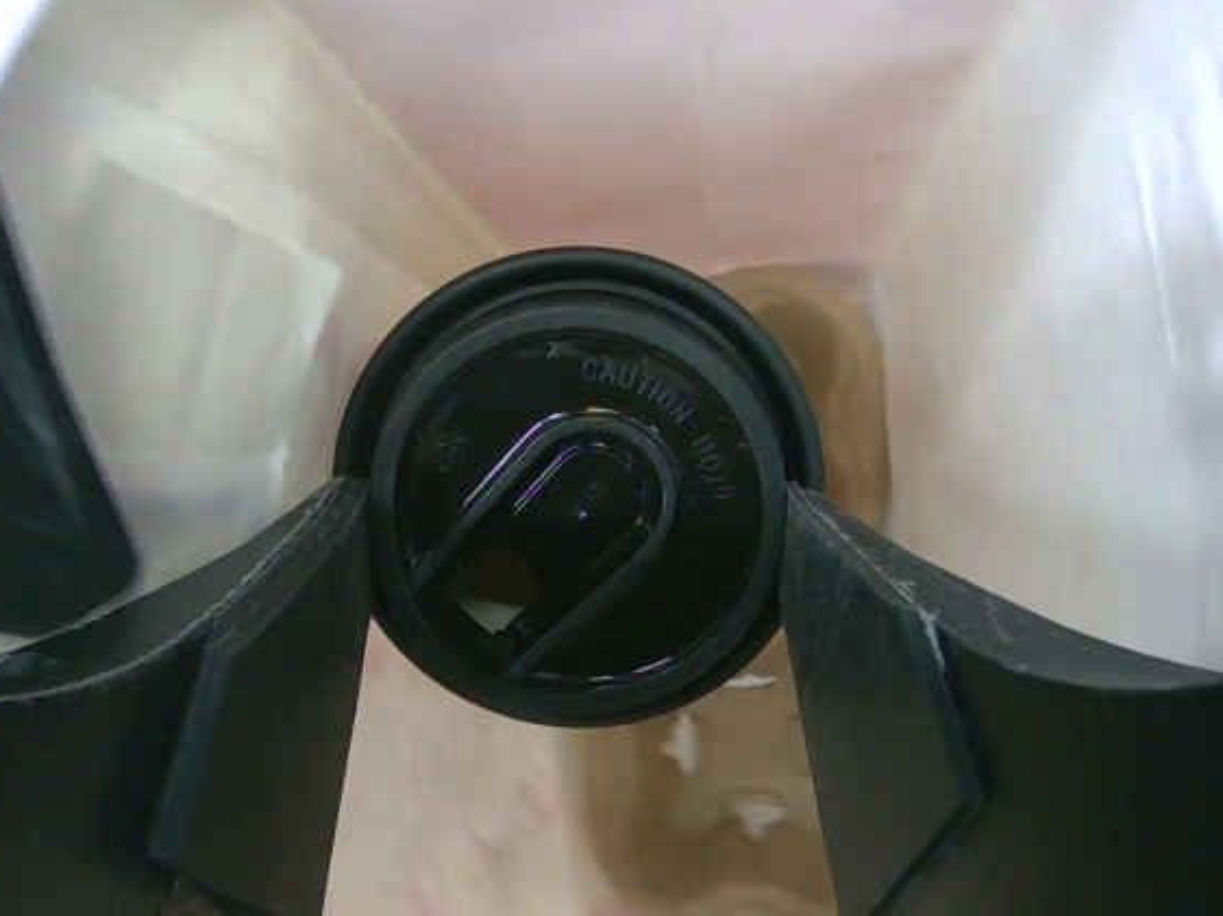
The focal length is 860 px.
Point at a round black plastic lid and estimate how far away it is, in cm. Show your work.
Position in the image: (579, 431)
Edge pixels: (526, 258), (647, 715)
Size in the image = √((647 − 526)² + (715 − 258)²) = 473 px
Physical size ≈ 8.1 cm
Depth = focal length × physical size / size in the image = 860 × 8.1 / 473 = 14.7 cm
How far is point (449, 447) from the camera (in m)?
0.14
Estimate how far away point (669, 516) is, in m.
0.14
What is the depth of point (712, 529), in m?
0.14
